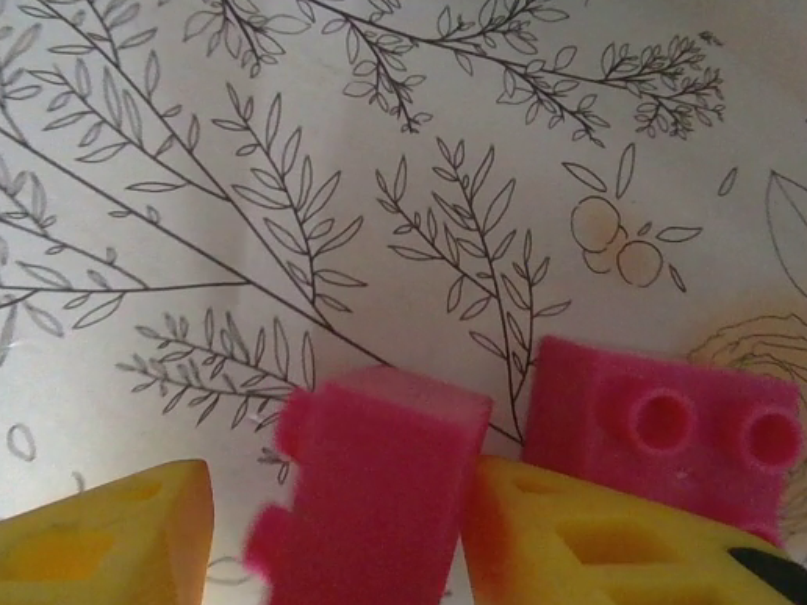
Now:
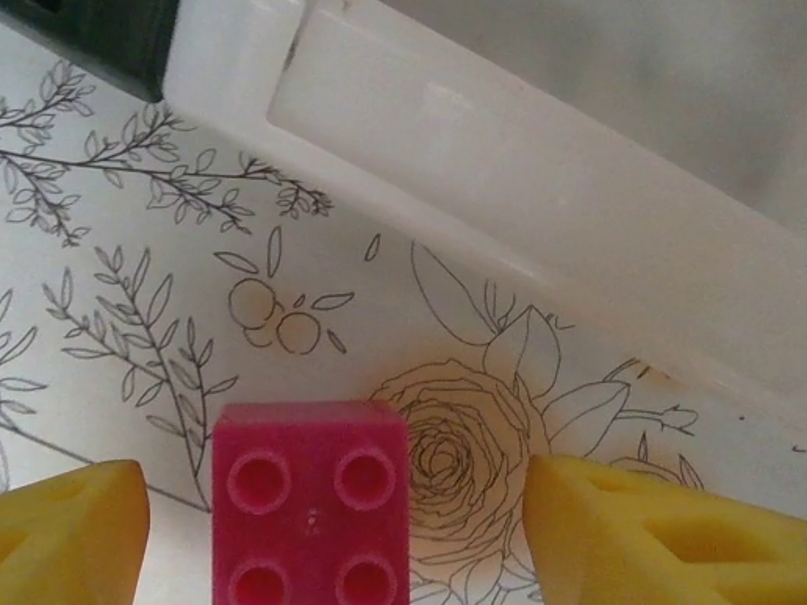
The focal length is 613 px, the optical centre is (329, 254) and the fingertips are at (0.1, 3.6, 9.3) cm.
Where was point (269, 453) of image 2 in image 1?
[676, 394]
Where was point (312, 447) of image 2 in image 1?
[712, 396]
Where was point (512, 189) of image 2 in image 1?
out of view
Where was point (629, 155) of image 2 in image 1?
out of view
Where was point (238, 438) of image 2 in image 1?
[645, 372]
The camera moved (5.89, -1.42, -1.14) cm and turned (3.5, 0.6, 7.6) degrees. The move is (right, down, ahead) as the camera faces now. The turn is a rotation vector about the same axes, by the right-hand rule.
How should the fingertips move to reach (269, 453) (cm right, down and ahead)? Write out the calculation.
Same point in image 1: (676, 394)
Lens distortion: small
With the camera's turn undone = (676, 394) rotated by (-3.5, -0.6, -7.6) degrees = (690, 385)
Parallax in x = 690 - 269 = 421 px
Pixels from centre = 690 - 329 = 361 px
Depth = (focal length * move right - pixels from centre * move ahead) / parallax = (613 * 5.89 - 361 * (-1.14)) / 421 = (3610.57 - (-411.54)) / 421 = 4022.11 / 421 = 9.6 cm
Right of the camera = (x - centre x) * depth / focal length = (269 - 329) * 9.6 / 613 = -0.9 cm
Down from the camera = (y - centre y) * depth / focal length = (453 - 254) * 9.6 / 613 = 3.1 cm
Offset = (right, down, depth) - fingertips = (-0.9, 3.1, 9.6) - (0.1, 3.6, 9.3) = (-1.0, -0.5, 0.3) cm
Between the fingers? yes
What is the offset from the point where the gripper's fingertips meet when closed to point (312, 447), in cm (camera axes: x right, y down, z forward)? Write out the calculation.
Same point in image 1: (712, 396)
Lens distortion: small
With the camera's turn undone = (712, 396) rotated by (-3.5, -0.6, -7.6) degrees = (726, 383)
Parallax in x = 726 - 312 = 414 px
Pixels from centre = 726 - 329 = 397 px
Depth = (focal length * move right - pixels from centre * move ahead) / parallax = (613 * 5.89 - 397 * (-1.14)) / 414 = (3610.57 - (-452.58)) / 414 = 4063.15 / 414 = 9.8 cm
Right of the camera = (x - centre x) * depth / focal length = (312 - 329) * 9.8 / 613 = -0.3 cm
Down from the camera = (y - centre y) * depth / focal length = (447 - 254) * 9.8 / 613 = 3.1 cm
Offset = (right, down, depth) - fingertips = (-0.3, 3.1, 9.8) - (0.1, 3.6, 9.3) = (-0.4, -0.5, 0.5) cm
Between the fingers? maybe
